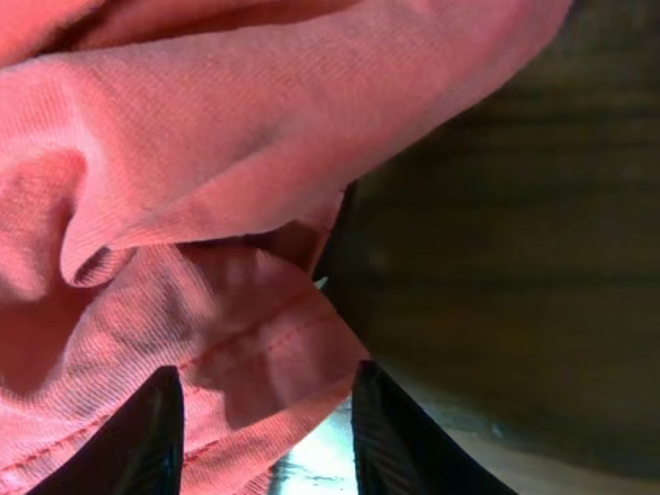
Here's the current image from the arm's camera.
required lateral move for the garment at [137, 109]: Left.
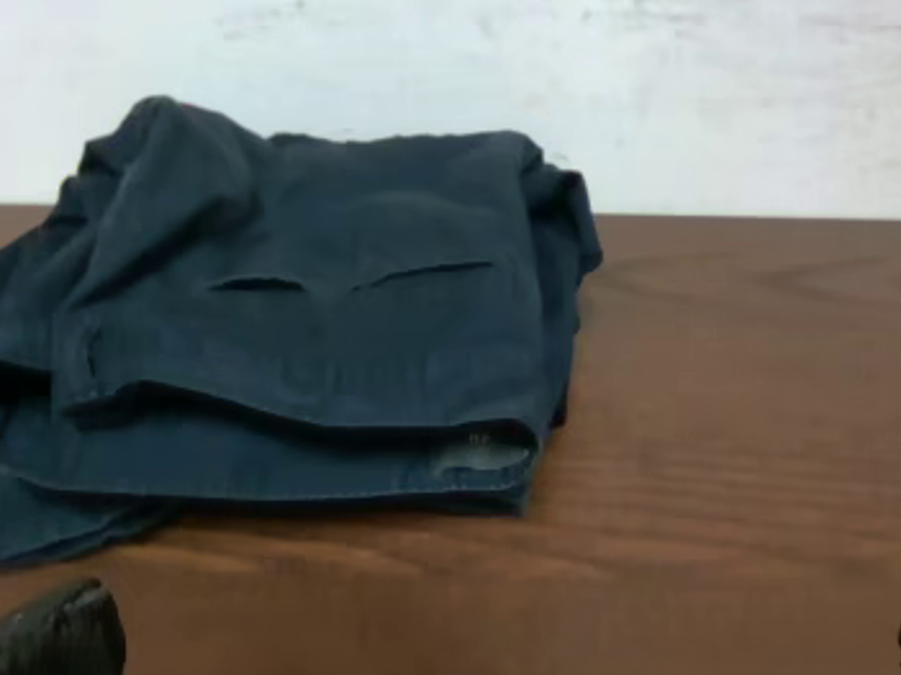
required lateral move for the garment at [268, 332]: Left.
